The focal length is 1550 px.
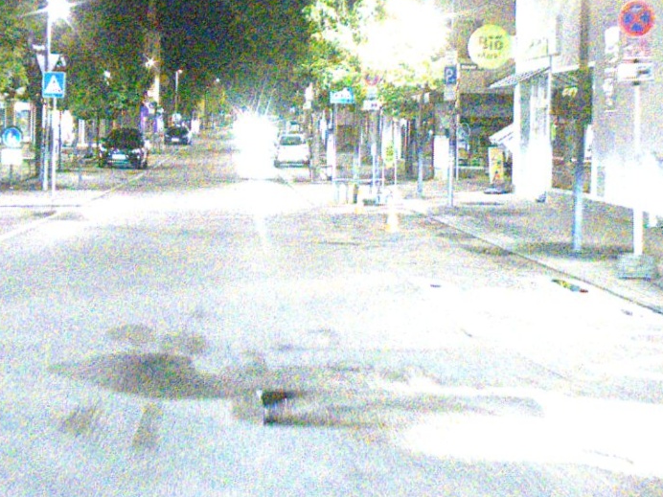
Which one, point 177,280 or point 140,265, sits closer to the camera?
point 177,280

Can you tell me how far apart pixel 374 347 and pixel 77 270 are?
7.32 meters

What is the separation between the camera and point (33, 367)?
10689 mm

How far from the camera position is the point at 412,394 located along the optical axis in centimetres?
979

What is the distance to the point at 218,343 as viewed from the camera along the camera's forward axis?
1214 cm

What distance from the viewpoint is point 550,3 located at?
3654 centimetres

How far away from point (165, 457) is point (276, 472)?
65cm

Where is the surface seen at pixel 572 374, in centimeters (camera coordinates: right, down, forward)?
(163, 81, 1068)

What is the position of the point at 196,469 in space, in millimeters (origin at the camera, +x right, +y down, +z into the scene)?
(-644, 1002, 7424)

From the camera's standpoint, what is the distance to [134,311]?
47.0 feet

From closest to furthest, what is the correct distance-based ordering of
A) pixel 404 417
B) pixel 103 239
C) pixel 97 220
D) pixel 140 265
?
1. pixel 404 417
2. pixel 140 265
3. pixel 103 239
4. pixel 97 220

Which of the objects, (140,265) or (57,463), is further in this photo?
(140,265)

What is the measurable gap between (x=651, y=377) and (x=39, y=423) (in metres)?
4.31

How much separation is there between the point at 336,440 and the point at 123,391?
2.07m

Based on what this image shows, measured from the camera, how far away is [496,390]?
993 cm

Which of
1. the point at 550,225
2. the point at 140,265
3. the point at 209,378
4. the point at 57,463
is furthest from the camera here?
the point at 550,225

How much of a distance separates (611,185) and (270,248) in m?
10.3

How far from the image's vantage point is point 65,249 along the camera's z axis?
2204cm

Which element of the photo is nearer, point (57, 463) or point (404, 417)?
point (57, 463)

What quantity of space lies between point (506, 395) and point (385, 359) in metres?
1.76

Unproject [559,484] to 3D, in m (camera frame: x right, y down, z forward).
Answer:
(1.04, 1.03, 7.26)

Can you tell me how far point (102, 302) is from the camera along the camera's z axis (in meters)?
15.3

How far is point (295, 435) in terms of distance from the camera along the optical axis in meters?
8.33
